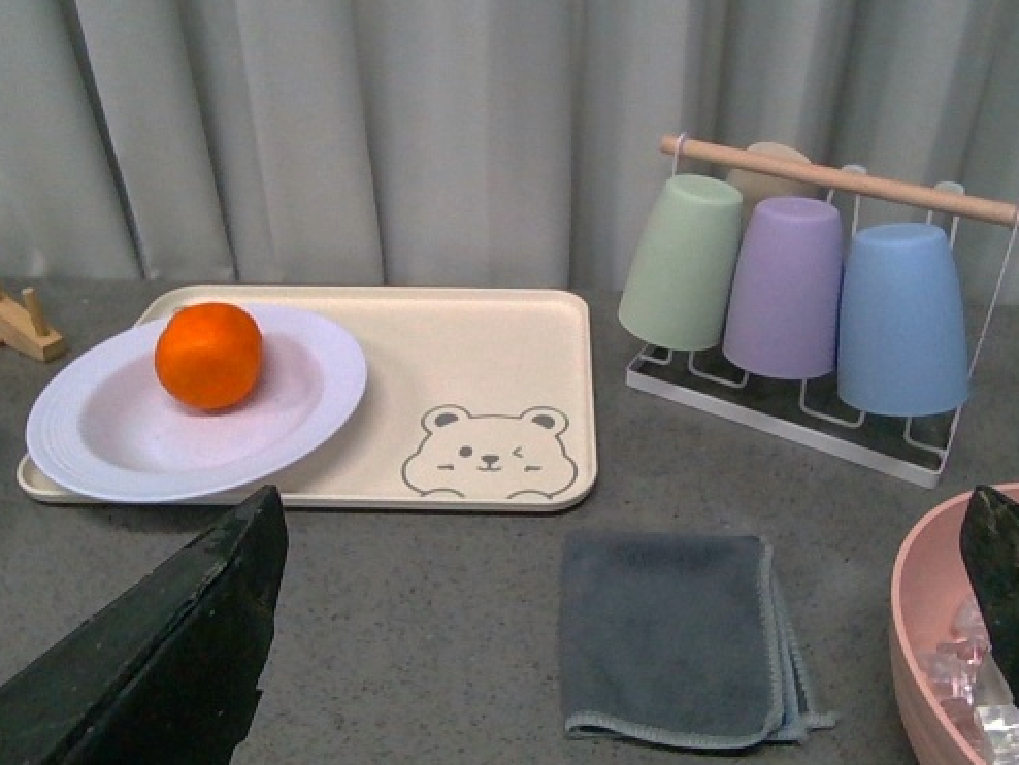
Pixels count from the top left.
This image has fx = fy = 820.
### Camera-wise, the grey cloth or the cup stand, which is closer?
the grey cloth

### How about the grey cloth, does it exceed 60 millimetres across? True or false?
true

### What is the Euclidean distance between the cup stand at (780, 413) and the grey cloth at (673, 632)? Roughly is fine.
221 millimetres

